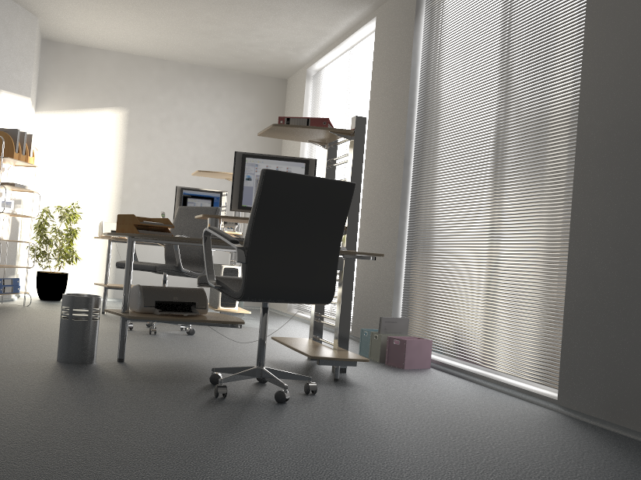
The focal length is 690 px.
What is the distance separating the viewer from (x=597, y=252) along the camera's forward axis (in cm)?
339

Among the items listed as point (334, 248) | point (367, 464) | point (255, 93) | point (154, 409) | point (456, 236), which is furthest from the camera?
point (255, 93)

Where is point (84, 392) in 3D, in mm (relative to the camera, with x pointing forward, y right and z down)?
(2998, -1039, 673)

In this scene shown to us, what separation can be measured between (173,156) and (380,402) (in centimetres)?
580

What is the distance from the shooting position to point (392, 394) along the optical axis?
3589mm

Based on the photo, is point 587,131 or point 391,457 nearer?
point 391,457

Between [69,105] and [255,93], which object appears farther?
[255,93]

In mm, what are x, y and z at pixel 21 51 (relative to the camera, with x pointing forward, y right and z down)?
(6935, -3042, -1919)

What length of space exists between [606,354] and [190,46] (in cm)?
602

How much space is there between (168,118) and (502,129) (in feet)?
16.8

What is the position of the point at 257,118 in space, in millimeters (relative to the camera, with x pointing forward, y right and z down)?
(8804, -811, -1555)

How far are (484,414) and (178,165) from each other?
602 centimetres

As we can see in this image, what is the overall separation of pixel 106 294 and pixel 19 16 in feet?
9.73

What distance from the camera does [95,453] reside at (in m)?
2.13

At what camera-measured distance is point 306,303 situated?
129 inches

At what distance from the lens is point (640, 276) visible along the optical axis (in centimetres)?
313

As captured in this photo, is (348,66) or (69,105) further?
(69,105)

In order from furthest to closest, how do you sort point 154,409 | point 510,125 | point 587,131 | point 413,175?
point 413,175
point 510,125
point 587,131
point 154,409

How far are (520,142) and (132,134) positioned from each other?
5.41m

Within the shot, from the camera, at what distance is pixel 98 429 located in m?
2.41

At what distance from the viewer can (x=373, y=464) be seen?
7.50 feet

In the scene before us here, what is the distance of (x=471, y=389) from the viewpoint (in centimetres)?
397

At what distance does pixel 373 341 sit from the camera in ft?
16.1
